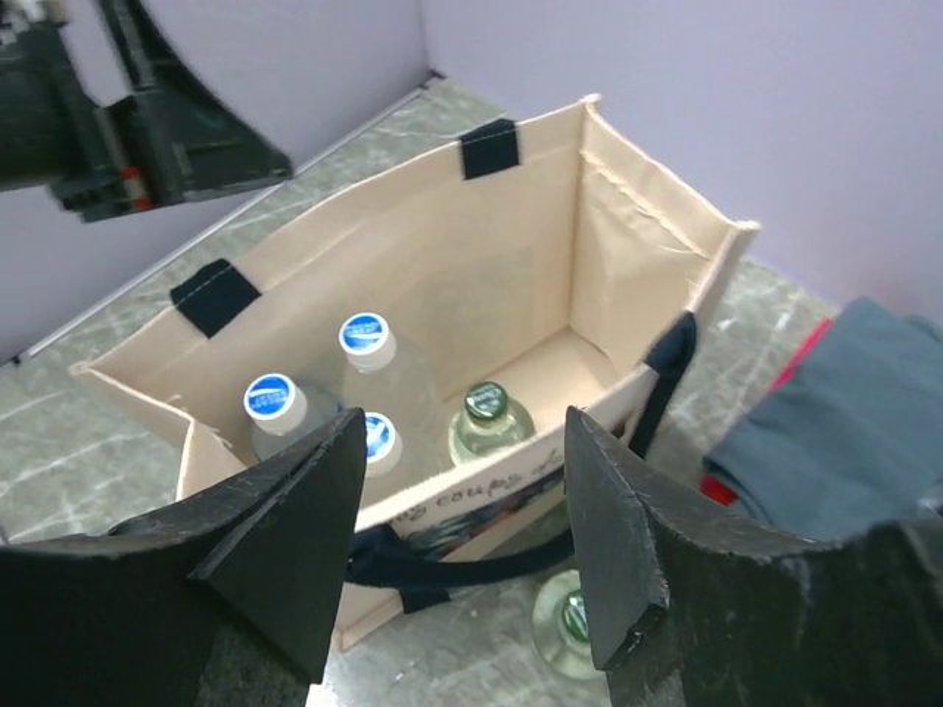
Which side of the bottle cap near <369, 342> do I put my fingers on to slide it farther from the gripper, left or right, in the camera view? right
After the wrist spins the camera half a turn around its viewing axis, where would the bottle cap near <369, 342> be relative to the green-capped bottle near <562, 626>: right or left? right
